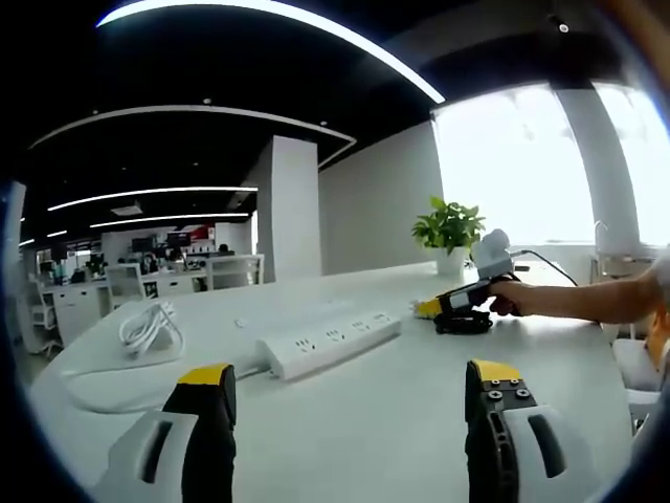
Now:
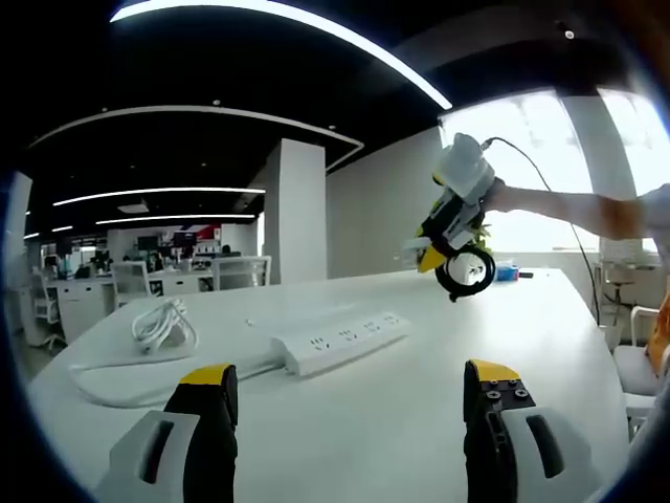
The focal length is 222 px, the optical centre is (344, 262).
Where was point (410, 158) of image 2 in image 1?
[403, 153]
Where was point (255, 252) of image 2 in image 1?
[250, 250]
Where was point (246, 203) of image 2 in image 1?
[240, 202]
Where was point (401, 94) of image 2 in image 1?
[393, 89]
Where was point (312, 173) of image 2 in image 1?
[304, 170]
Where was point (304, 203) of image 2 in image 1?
[297, 200]
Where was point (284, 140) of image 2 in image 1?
[276, 138]
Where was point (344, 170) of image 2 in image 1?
[337, 166]
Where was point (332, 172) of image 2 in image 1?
[324, 168]
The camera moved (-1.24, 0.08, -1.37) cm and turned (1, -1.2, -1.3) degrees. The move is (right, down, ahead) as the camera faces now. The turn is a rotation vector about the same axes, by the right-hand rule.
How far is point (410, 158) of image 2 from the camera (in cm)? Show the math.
Match in image 1: (403, 153)
Lens distortion: too large to triangulate
Depth: about 256.2 cm
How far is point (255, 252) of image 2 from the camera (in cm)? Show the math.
Match in image 1: (250, 250)
Lens distortion: too large to triangulate
Depth: about 463.2 cm
